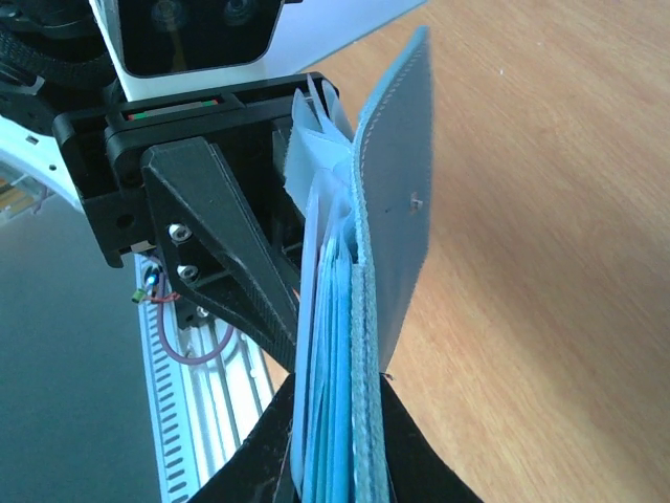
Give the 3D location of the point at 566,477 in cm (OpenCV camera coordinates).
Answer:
(17.1, 16.7, 29.6)

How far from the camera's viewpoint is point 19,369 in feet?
1.68

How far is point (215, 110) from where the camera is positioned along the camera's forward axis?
136mm

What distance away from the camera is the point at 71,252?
0.59 meters

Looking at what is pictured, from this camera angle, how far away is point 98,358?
481 mm

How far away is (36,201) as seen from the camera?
673 millimetres

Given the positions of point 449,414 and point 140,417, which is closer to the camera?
point 449,414

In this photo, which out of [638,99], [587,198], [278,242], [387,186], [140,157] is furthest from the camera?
[638,99]

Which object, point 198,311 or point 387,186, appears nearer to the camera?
point 387,186

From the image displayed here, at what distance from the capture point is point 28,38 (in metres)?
0.18

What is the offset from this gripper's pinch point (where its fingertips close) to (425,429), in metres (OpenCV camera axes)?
(0.077, 0.116, 0.246)

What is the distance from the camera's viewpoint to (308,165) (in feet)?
0.40

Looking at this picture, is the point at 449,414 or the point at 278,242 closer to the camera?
the point at 278,242

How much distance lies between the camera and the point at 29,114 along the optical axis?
0.727 feet

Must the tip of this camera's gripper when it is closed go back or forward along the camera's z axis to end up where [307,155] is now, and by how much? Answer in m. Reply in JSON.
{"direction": "forward", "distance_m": 0.026}

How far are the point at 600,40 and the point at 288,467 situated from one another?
596mm

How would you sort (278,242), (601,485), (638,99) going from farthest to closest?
(638,99), (601,485), (278,242)

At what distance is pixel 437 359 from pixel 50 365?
0.46 metres

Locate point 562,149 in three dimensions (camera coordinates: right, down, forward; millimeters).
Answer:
(240, -103, 425)

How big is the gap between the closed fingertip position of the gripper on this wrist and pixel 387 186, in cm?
5.1

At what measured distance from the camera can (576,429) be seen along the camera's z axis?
30.8 centimetres

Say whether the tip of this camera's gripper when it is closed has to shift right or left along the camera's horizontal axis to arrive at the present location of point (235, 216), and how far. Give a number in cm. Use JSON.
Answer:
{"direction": "left", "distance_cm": 2.9}

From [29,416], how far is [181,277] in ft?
1.56

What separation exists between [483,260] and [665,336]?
0.492ft

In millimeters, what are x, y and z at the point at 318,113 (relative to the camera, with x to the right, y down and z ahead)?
(-5, -49, 148)

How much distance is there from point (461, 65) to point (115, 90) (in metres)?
0.47

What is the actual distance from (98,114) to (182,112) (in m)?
0.03
